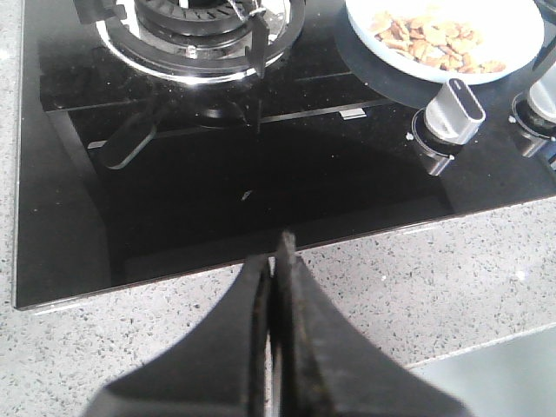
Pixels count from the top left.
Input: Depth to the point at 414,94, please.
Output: roughly 36.5cm
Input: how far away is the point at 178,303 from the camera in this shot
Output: roughly 26.0cm
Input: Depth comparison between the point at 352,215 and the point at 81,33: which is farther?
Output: the point at 81,33
